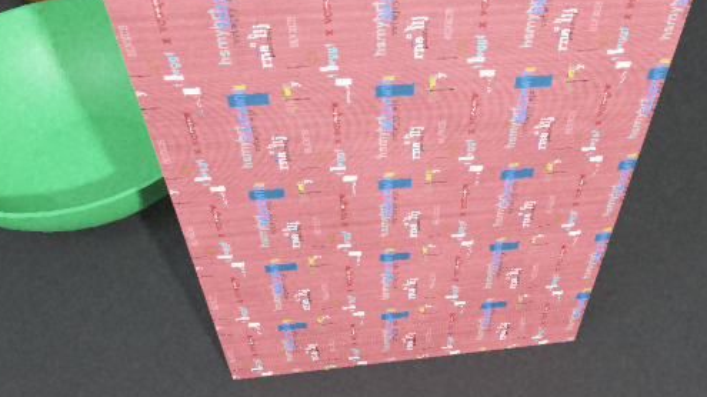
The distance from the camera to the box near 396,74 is 27.7 cm.
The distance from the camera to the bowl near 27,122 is 55.6 cm.
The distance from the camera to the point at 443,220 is 34.2 cm.
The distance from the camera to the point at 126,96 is 57.0 cm.
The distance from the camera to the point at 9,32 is 55.1 cm.
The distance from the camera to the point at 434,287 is 38.3 cm.
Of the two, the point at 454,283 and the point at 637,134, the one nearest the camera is the point at 637,134.
